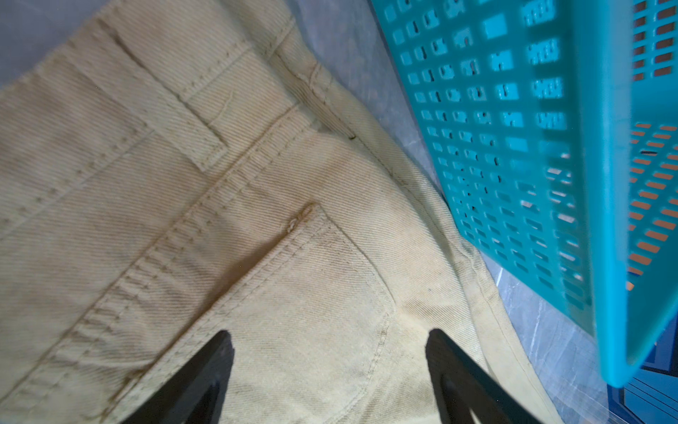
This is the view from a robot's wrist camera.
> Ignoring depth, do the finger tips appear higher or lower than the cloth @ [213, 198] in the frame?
Lower.
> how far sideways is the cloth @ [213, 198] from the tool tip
59 millimetres left.
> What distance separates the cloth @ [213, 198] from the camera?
118 millimetres.
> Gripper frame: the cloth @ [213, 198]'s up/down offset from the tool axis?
39 millimetres up.
